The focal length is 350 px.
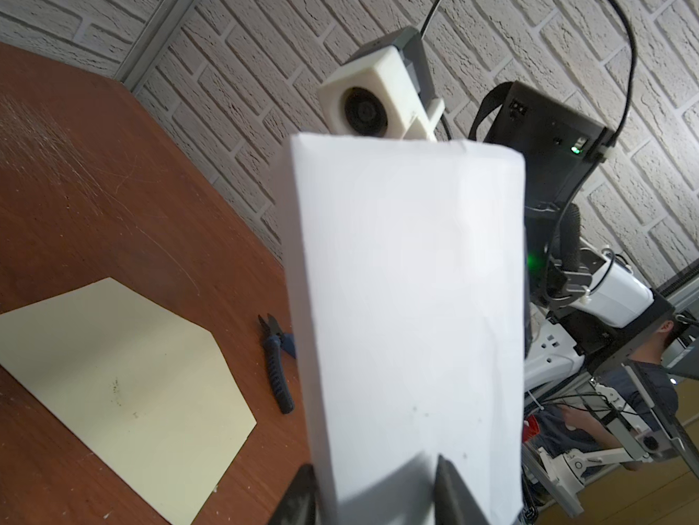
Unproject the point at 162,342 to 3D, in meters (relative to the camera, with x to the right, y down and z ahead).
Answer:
(-0.200, 0.082, 0.398)

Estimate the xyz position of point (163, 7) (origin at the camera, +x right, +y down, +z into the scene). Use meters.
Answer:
(-0.348, -0.451, 0.718)

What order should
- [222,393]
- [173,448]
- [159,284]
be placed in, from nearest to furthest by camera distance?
1. [173,448]
2. [222,393]
3. [159,284]

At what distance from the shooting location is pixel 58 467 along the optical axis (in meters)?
0.264

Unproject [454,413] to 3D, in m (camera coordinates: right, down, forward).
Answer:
(0.030, 0.040, 0.095)

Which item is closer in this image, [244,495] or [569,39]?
[244,495]

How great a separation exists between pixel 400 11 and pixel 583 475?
1371 mm

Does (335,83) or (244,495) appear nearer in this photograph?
(335,83)

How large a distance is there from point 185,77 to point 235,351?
1.885 feet

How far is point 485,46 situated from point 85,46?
2.320 ft

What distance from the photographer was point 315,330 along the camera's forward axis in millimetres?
76

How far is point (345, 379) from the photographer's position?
79 mm

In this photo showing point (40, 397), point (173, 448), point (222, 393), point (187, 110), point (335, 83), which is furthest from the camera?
point (187, 110)

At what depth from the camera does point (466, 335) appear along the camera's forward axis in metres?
0.098

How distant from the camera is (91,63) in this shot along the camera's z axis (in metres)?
0.703

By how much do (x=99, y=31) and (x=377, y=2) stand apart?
49.4 centimetres

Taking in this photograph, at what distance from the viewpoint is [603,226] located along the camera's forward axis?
0.638 meters

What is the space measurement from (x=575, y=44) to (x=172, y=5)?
740 millimetres

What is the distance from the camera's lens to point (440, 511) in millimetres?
81

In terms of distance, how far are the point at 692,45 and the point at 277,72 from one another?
2.385ft

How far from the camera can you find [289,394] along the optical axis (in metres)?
0.464

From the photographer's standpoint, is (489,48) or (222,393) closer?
(222,393)

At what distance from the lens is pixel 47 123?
50.2cm
